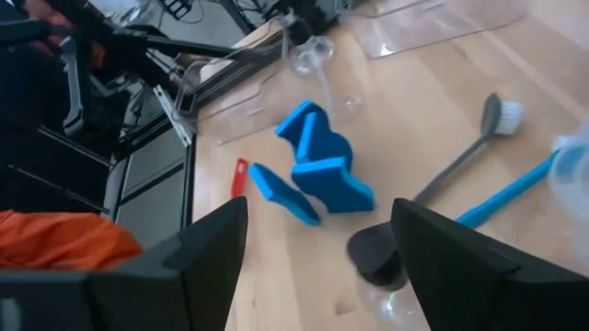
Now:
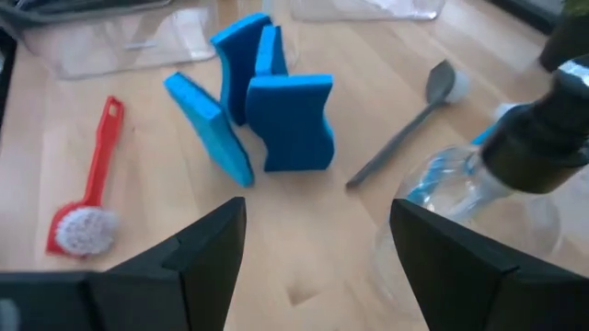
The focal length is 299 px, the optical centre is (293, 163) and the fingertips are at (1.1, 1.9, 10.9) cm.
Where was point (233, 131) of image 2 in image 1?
[297, 192]
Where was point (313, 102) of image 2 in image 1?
[334, 176]
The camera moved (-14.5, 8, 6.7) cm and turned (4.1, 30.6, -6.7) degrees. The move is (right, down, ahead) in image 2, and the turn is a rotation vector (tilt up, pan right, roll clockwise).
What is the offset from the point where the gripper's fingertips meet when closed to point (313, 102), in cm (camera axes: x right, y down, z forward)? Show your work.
Same point in image 1: (334, 176)
Lens distortion: small
With the camera's turn undone = (334, 176) rotated by (-4.1, -30.6, 6.7) degrees = (164, 195)
Disparity in x = 164 - 313 = -149 px
Pixels from centre = 164 - 293 = -129 px
Depth = (focal length * move right - pixels from centre * move ahead) / disparity = (299 * (-14.5) - (-129) * 6.7) / (-149) = (-4335.5 - (-864.3)) / (-149) = -3471.2 / (-149) = 23.3 cm
Right of the camera = (x - centre x) * depth / focal length = (313 - 293) * 23.3 / 299 = 1.6 cm
Down from the camera = (y - centre y) * depth / focal length = (102 - 163) * 23.3 / 299 = -4.8 cm
From the fingertips = (right, down, depth) - fingertips = (1.6, -4.8, 23.3) - (1.1, 1.9, 10.9) = (0.5, -6.7, 12.4) cm
Between the fingers? no
